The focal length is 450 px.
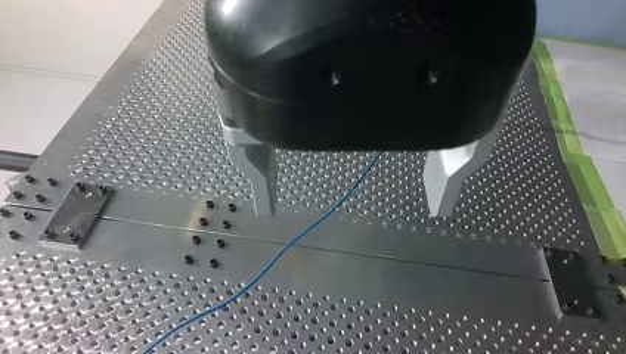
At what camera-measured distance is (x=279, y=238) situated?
57.5cm

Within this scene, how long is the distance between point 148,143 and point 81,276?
234mm

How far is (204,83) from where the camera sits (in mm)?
796

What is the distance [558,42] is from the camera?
3.419 ft

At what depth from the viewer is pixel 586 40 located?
1084 millimetres

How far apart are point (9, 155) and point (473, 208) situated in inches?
26.93

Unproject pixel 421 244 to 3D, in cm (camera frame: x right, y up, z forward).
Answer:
(13.6, -7.0, 59.1)

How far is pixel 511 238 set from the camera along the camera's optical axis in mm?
612

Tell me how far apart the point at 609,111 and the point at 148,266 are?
0.864 m

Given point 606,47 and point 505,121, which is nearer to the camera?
point 505,121

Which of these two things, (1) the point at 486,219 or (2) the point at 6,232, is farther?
(1) the point at 486,219

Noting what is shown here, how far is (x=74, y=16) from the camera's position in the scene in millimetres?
1742

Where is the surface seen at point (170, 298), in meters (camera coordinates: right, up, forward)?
(-0.165, -0.121, 0.503)

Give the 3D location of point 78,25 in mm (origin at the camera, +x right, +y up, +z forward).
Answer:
(-939, 649, 1765)

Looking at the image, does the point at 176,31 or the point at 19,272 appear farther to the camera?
the point at 176,31

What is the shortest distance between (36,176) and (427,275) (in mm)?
533

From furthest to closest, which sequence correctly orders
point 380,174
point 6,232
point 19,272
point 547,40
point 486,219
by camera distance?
point 547,40 → point 380,174 → point 486,219 → point 6,232 → point 19,272

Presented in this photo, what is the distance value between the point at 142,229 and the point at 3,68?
6.223 feet

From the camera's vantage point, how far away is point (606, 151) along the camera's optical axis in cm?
77.1

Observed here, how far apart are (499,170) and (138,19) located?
1.522 m

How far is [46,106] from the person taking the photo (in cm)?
180.7

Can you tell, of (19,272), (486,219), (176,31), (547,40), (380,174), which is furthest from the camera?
(547,40)

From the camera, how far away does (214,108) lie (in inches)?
29.46
